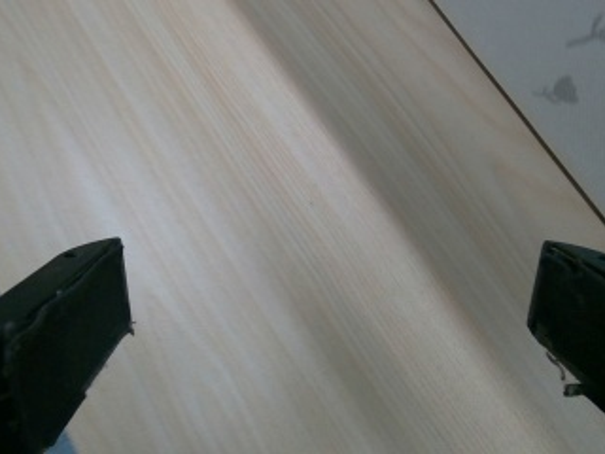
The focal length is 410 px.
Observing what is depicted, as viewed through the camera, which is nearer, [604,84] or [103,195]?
[604,84]

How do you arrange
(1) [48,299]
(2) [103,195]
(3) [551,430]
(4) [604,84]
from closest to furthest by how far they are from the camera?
(1) [48,299]
(4) [604,84]
(3) [551,430]
(2) [103,195]

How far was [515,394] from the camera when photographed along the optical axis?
0.184 m

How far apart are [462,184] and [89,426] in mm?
210

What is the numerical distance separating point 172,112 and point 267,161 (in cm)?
5.7

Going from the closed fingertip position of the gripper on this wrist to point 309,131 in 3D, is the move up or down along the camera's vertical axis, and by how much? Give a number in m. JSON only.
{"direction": "up", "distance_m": 0.055}

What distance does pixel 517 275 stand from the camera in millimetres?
193

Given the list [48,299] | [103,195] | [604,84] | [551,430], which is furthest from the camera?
[103,195]

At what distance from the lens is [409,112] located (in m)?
0.208

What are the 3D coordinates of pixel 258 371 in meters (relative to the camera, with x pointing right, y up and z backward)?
(-0.021, -0.066, -0.188)

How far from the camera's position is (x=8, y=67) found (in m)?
0.219

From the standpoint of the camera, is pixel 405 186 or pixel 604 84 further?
pixel 405 186

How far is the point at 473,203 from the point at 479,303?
47mm

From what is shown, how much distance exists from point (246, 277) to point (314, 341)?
4.4 cm

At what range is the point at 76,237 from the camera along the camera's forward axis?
0.663 feet

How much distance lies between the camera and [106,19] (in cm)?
22.2

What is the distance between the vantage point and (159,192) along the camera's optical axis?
20.5cm

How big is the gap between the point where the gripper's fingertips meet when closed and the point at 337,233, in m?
0.087

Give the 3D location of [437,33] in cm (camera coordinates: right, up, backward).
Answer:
(7.0, 10.1, -21.5)

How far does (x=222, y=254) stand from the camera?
0.198 metres

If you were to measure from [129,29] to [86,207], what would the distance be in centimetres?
10.1

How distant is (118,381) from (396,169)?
0.167 metres

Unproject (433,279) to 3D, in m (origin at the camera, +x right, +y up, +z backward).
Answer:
(0.061, -0.024, -0.193)

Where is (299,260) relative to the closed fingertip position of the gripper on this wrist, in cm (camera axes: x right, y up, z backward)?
(-0.7, -0.9, -8.4)

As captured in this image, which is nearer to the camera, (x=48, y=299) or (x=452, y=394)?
(x=48, y=299)

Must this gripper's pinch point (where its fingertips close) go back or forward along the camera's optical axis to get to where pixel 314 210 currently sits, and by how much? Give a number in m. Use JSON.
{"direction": "forward", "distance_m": 0.088}

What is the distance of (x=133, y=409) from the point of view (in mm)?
187
